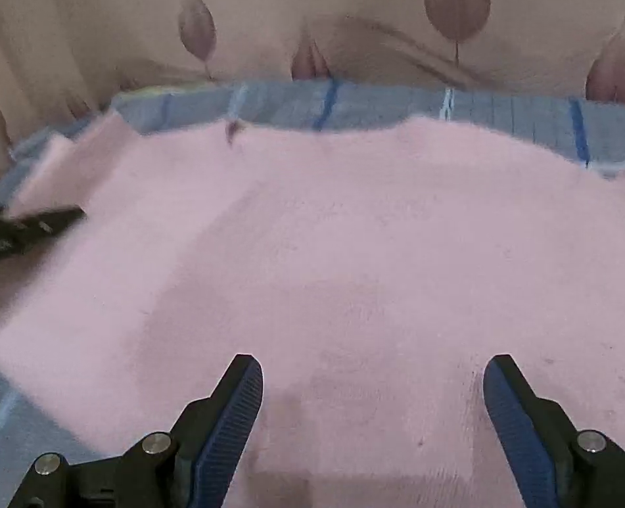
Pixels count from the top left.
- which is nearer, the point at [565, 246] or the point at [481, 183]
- the point at [565, 246]
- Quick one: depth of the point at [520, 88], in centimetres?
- 29.1 centimetres
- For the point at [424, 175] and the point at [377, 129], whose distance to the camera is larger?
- the point at [377, 129]
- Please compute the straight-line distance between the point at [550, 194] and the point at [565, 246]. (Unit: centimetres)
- 4.1 centimetres
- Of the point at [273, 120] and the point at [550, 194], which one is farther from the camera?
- the point at [273, 120]
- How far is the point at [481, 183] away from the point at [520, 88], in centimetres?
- 16.4 centimetres
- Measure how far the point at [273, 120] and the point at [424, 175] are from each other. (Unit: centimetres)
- 18.6 centimetres
